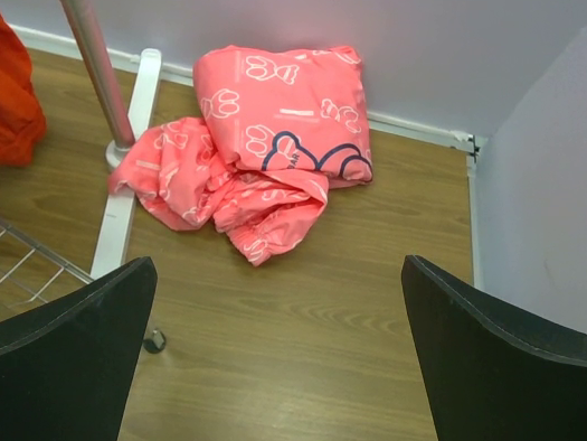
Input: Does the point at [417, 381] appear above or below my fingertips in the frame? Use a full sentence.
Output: In the frame, the point at [417, 381] is below the fingertips.
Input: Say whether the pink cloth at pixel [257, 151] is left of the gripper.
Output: Yep.
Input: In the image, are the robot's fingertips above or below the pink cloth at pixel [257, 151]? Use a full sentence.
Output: In the image, the robot's fingertips are below the pink cloth at pixel [257, 151].
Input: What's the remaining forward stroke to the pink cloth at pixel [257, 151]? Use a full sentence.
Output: The gripper's remaining advance to be level with the pink cloth at pixel [257, 151] is 30.6 cm.
